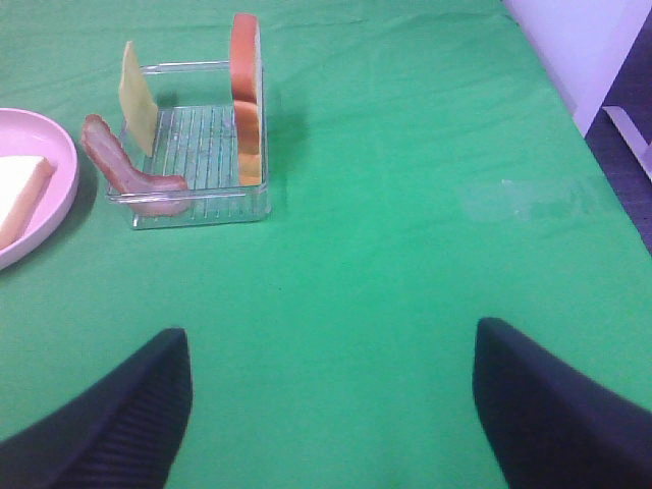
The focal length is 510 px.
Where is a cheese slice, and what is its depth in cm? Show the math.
Position in the image: (139, 106)
Edge pixels: (124, 53), (152, 153)
Size in the image = sqrt((152 - 124)**2 + (153 - 53)**2) = 104 px
Physical size ~ 9.7 cm
Distance from the camera = focal length * physical size / size in the image = 510 * 9.7 / 104 = 47.6 cm
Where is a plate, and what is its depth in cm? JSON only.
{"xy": [28, 132], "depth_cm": 51.5}
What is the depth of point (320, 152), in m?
0.52
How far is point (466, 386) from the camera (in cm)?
36.6
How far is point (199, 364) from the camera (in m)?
0.38
